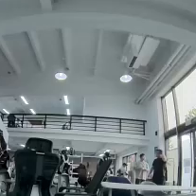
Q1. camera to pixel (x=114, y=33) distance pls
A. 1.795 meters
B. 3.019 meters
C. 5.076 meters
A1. C

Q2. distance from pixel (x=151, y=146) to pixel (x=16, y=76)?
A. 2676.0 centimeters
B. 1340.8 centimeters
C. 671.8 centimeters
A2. C

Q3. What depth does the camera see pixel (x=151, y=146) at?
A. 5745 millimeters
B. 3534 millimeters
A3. A

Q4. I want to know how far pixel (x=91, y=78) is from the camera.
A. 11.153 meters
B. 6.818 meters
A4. B

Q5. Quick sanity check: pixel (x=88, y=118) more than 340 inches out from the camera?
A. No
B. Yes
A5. A

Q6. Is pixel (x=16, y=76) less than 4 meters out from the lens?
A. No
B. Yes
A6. A

